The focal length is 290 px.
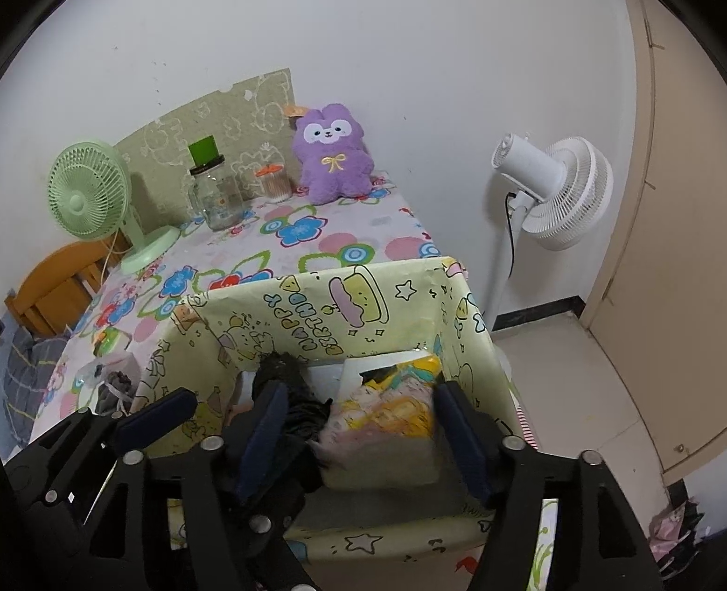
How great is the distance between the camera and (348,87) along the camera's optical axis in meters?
0.493

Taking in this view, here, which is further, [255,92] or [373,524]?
[255,92]

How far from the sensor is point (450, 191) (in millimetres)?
685

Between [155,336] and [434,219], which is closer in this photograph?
[155,336]

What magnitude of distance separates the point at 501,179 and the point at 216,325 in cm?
75.9

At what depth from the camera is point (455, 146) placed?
0.607 meters

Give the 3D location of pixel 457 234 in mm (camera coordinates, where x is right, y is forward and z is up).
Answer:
(264, 772, 175)

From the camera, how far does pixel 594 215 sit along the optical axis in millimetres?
406

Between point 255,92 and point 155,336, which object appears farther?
point 255,92

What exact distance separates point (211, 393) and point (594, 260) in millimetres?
1291

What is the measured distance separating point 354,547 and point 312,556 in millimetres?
14

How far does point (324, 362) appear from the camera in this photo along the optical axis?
21.6 cm

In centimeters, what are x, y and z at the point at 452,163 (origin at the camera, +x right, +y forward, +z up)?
(21.9, 63.5, 32.9)

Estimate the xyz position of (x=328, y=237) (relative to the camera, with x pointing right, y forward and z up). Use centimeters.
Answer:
(-5.1, 41.1, 8.5)

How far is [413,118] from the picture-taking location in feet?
1.820

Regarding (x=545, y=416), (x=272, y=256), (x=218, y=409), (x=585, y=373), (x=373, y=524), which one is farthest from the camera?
(x=585, y=373)

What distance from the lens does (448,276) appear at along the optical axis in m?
0.167

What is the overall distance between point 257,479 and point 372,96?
0.660 metres

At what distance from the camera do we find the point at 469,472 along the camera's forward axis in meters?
0.071

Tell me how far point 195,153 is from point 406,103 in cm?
44.7

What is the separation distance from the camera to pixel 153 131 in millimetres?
453

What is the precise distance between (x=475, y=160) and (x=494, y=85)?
0.215 metres

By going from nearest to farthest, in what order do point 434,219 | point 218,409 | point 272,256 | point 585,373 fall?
point 218,409 < point 272,256 < point 434,219 < point 585,373
